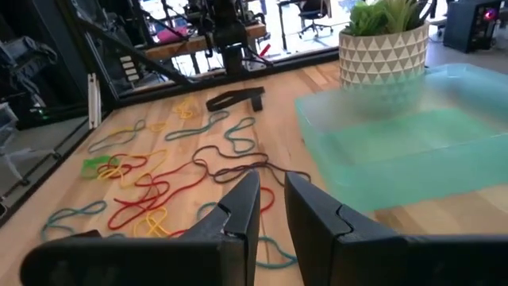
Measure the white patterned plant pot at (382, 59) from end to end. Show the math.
Real size: about 12.0 cm
Edges: (382, 35), (391, 114)
Size in the image = sqrt((391 - 382)^2 + (114 - 35)^2) = 80 px
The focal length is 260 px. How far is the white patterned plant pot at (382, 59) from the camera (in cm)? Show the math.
Distance = focal length * real size / size in the image = 260 * 12.0 / 80 = 39.0 cm
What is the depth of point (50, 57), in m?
0.91
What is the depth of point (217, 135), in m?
0.47
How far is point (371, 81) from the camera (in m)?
0.40
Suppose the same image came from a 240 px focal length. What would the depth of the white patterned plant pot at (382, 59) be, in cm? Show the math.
Distance = focal length * real size / size in the image = 240 * 12.0 / 80 = 36.0 cm
